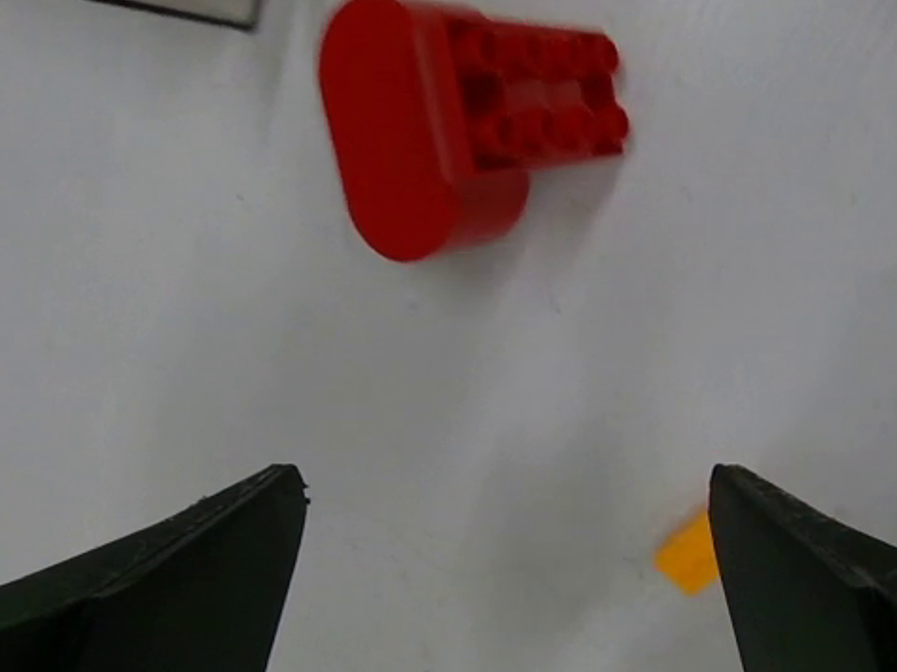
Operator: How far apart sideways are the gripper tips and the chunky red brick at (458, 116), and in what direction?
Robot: 8 millimeters to the left
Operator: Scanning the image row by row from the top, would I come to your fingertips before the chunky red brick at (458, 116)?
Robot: no
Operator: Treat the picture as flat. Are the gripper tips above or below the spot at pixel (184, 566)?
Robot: above
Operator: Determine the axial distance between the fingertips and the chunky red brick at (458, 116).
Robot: 55 millimeters
